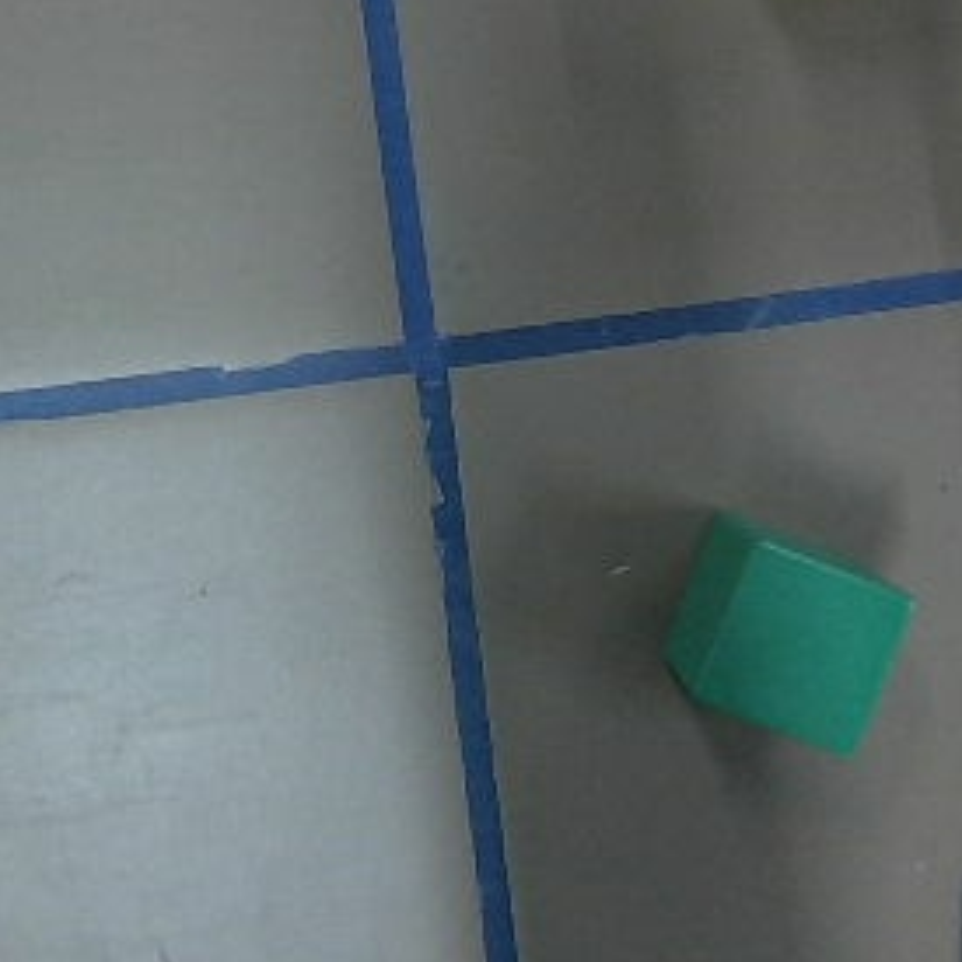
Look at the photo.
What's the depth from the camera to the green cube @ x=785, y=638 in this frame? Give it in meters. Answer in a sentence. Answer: In camera coordinates, the green cube @ x=785, y=638 has a depth of 0.455 m.
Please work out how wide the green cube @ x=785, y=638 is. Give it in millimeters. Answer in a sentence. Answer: Side to side, the width of the green cube @ x=785, y=638 is about 59 mm.
